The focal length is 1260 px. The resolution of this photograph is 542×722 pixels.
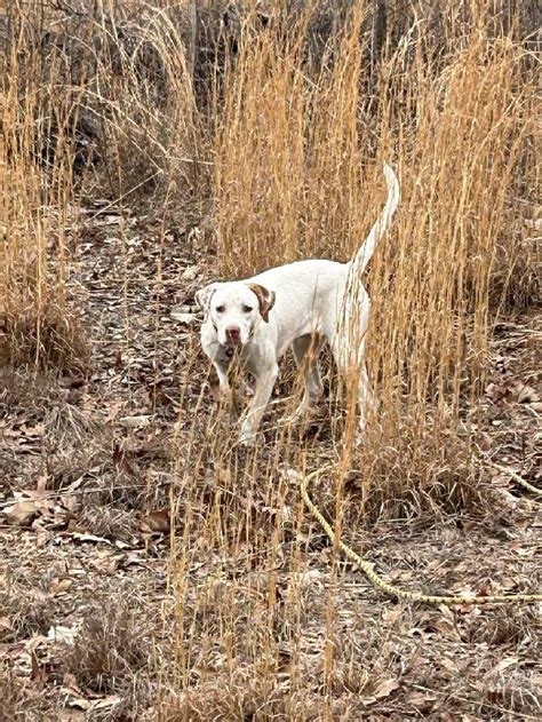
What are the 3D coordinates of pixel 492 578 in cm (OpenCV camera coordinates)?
(66, 65, 375)

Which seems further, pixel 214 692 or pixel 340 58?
pixel 340 58

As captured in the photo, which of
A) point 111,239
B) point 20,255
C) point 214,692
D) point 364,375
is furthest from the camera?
point 111,239

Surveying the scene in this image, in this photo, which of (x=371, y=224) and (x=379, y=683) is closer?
(x=379, y=683)

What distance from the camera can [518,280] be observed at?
614cm

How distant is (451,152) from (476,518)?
4.36 ft

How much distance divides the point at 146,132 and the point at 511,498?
4149 mm

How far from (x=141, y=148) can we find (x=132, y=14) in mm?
1793

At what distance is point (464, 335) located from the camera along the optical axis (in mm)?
5570

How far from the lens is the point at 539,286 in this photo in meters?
6.17

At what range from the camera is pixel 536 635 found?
3354 mm

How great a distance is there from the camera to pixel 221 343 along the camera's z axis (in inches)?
187

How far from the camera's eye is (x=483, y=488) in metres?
4.20

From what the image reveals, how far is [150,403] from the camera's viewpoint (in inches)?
205

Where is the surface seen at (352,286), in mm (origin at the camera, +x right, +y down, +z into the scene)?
(264, -240, 4059)

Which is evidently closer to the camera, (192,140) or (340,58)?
(340,58)

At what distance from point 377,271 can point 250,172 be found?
1.99m

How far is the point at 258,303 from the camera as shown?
474cm

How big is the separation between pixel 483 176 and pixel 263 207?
3.55 ft

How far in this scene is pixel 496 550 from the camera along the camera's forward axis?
12.9 ft

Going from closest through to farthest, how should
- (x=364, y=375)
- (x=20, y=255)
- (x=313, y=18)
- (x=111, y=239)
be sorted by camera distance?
(x=364, y=375), (x=20, y=255), (x=111, y=239), (x=313, y=18)

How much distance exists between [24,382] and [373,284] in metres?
1.77

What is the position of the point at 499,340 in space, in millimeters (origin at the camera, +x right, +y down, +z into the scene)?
(1074, -97, 5926)
